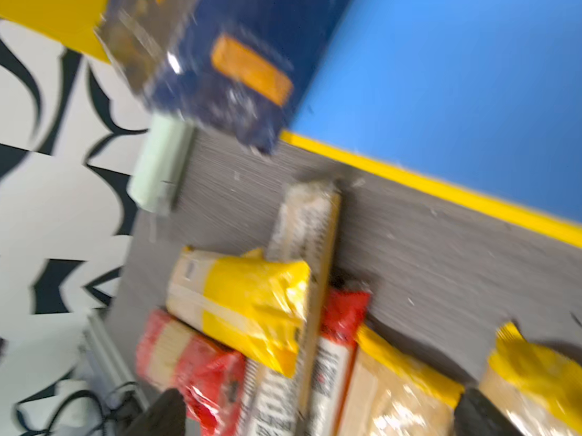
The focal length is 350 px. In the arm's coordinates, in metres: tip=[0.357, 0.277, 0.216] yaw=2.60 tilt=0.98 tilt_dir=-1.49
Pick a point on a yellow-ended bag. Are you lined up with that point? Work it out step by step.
Yellow-ended bag: at (238, 298)
Spot straight below the gripper: (503, 346)
Offset right in the image ~ -0.180 m
Offset up in the image ~ 0.031 m
Image right, in the arm's axes = (cos(yaw), sin(yaw)) = (cos(2.60), sin(2.60)) = (-0.857, 0.516)
Image up, in the arm's axes = (-sin(yaw), cos(yaw)) = (-0.516, -0.857)
Move = offset right * image right + offset up * image up = -0.180 * (-0.857, 0.516) + 0.031 * (-0.516, -0.857) = (0.138, -0.119) m
Target = tip + move = (0.357, 0.277) + (0.138, -0.119) = (0.495, 0.158) m
Length of the move = sqrt(0.138**2 + (-0.119)**2) = 0.182 m
Lined up (within 0.02 m)? 0.182 >= 0.02, so no
